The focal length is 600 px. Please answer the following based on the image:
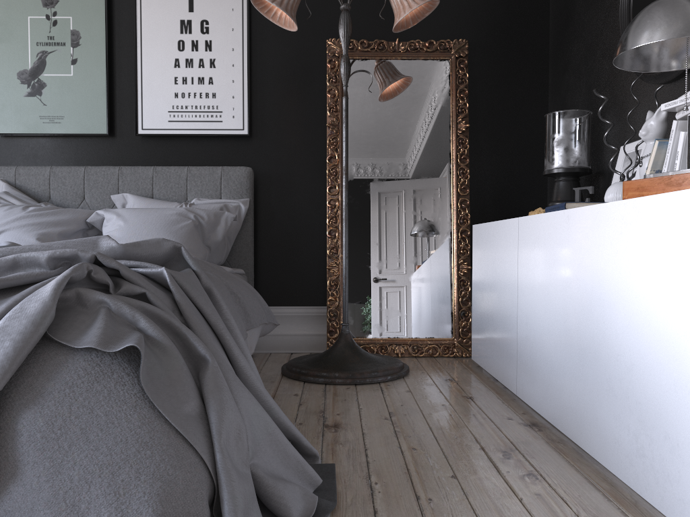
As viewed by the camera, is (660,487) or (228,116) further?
(228,116)

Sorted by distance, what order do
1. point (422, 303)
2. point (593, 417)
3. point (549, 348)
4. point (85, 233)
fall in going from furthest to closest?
point (422, 303)
point (85, 233)
point (549, 348)
point (593, 417)

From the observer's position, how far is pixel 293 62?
4.18 metres

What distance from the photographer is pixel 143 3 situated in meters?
4.10

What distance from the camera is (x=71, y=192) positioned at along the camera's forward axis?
158 inches

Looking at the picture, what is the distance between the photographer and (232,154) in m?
4.20

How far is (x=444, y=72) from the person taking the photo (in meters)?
4.16

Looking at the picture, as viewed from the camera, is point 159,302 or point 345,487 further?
point 345,487

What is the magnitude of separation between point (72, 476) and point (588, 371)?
5.22 ft

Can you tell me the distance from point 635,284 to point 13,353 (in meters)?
1.64

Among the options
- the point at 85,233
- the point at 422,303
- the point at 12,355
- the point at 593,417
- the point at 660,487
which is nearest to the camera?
the point at 12,355

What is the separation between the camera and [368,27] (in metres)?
4.18

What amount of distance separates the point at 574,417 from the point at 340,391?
4.17 ft

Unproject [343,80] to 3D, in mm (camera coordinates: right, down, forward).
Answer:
(-6, -1121, 3521)

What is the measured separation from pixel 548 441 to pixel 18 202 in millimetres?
3400

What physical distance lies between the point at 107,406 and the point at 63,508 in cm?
23

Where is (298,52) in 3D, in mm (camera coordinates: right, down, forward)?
(-323, -1524, 4180)

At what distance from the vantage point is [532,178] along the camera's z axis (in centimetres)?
424

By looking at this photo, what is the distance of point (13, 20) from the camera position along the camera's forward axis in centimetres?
409

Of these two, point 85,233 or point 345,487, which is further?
point 85,233

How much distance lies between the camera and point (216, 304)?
204cm

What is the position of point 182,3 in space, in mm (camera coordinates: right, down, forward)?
(-1113, -1839, 4104)

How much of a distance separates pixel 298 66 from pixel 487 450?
9.86 ft
